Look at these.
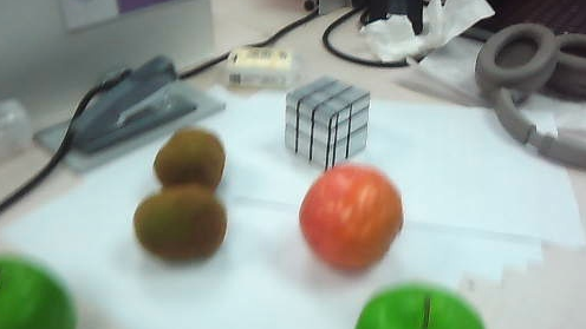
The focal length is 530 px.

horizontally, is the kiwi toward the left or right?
left
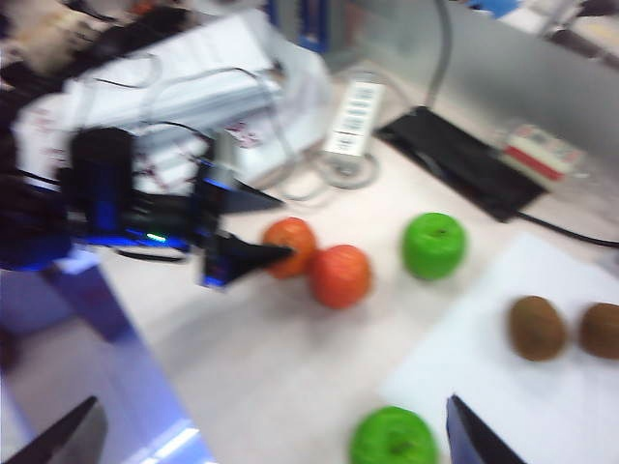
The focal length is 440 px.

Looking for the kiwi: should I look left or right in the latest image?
right
